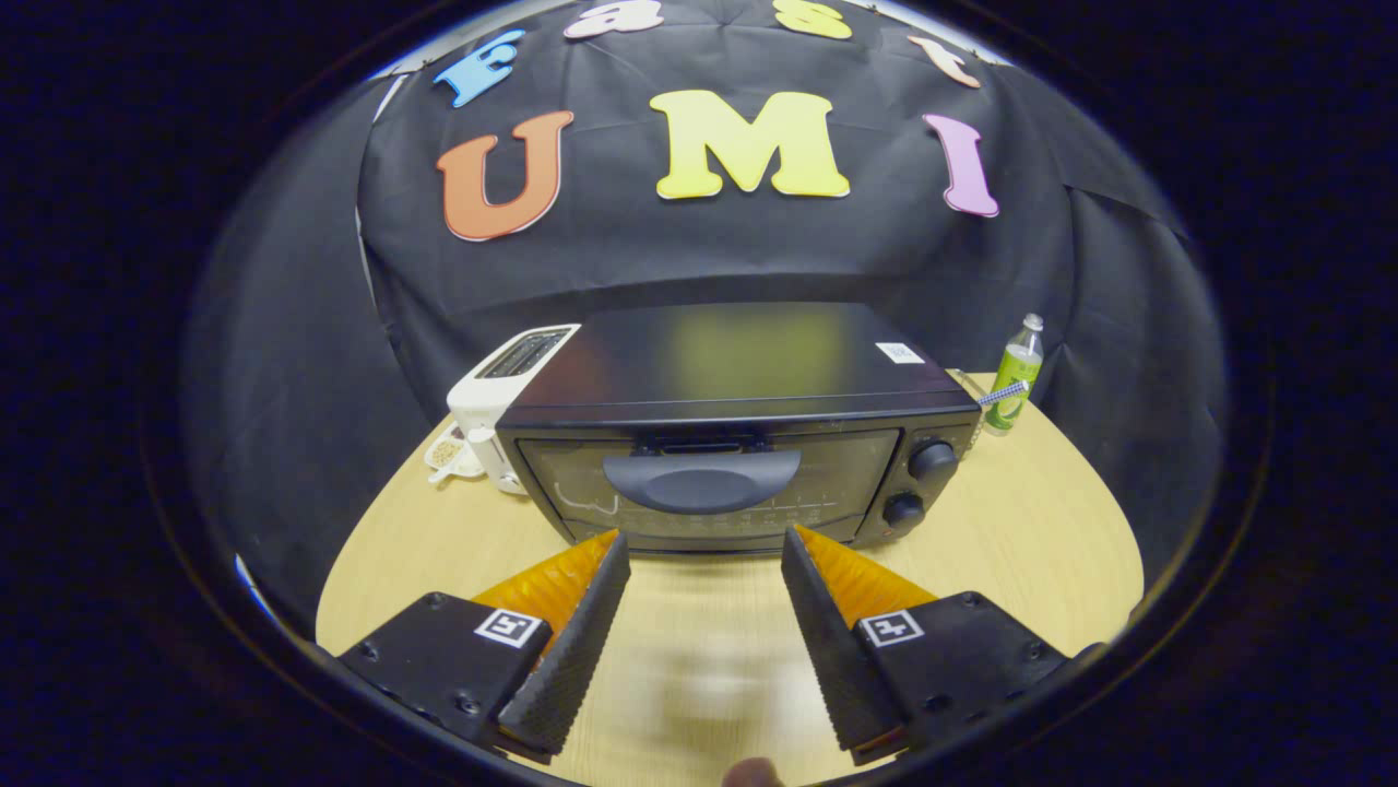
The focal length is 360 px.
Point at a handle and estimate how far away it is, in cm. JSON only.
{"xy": [696, 482], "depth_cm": 18.3}
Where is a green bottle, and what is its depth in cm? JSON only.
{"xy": [997, 422], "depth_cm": 38.8}
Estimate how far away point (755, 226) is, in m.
0.541
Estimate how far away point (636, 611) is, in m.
0.250
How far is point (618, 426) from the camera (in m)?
0.190
